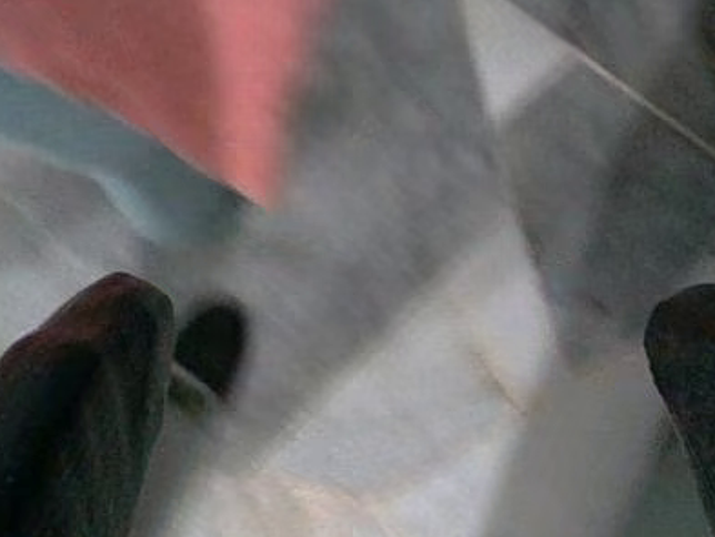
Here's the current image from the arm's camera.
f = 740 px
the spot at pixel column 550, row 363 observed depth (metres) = 0.66
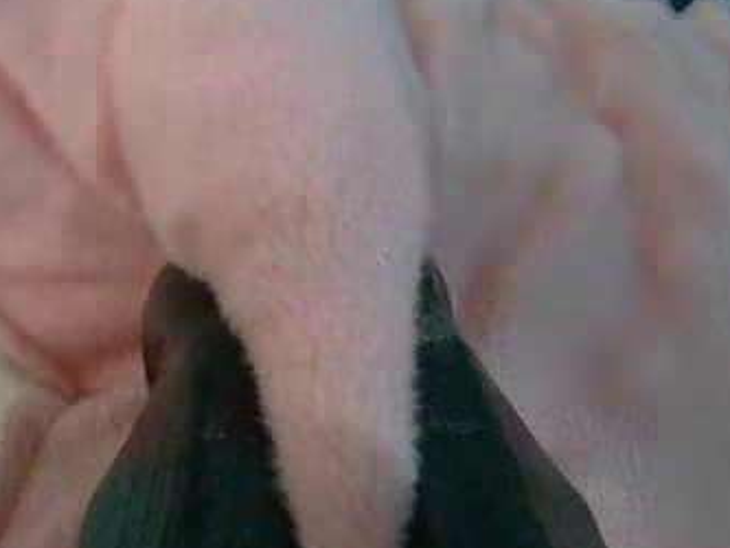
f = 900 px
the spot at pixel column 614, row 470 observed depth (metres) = 0.11
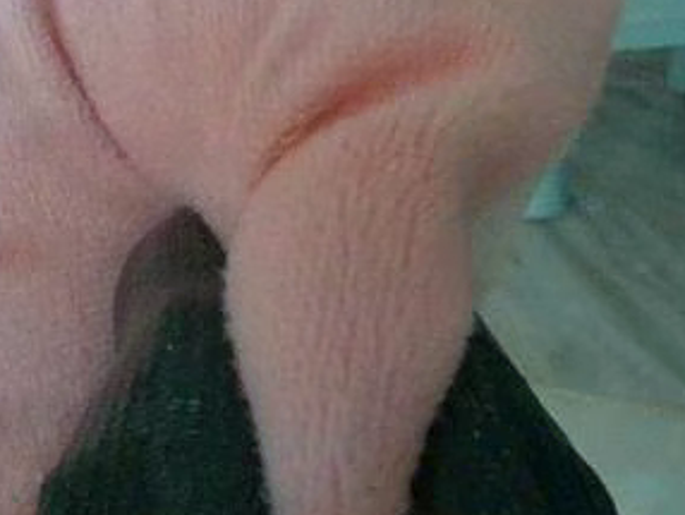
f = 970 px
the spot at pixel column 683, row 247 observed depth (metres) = 1.17
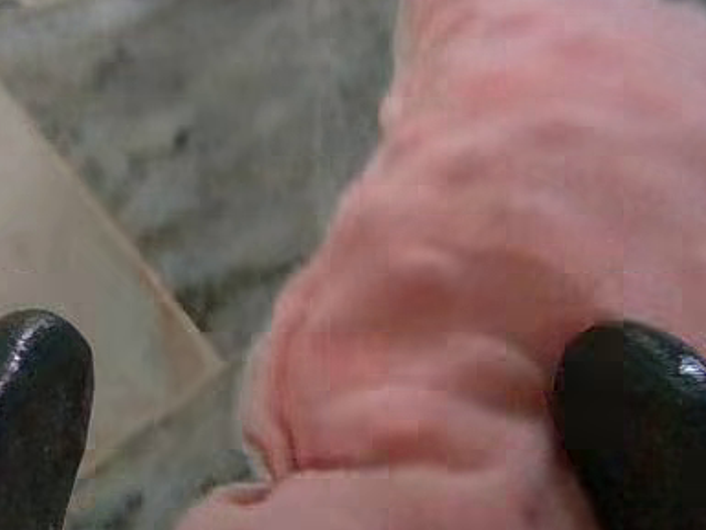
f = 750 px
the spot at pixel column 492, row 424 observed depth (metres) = 0.09
